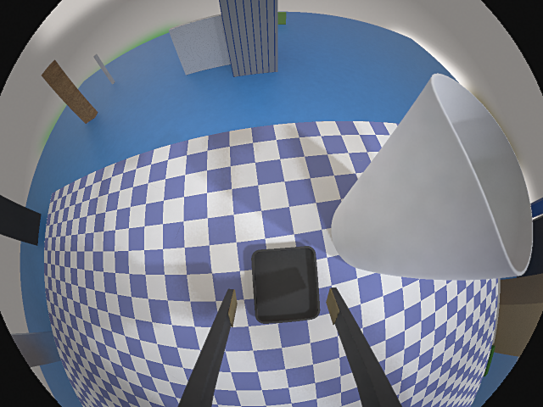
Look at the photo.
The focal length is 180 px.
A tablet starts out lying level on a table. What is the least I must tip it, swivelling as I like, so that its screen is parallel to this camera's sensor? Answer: 18 degrees
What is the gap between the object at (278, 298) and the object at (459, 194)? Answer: 0.023 metres
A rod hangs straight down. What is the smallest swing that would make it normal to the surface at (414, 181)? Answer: 89 degrees
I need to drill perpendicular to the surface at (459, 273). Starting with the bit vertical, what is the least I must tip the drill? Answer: 89 degrees
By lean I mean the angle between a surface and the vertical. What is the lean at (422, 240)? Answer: 1 degree
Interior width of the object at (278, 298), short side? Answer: 0.058 metres
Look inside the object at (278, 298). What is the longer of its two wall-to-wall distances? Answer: 0.070 metres
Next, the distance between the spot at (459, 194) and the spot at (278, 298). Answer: 0.167 metres
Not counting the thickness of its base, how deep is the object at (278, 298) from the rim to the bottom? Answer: 0.008 metres
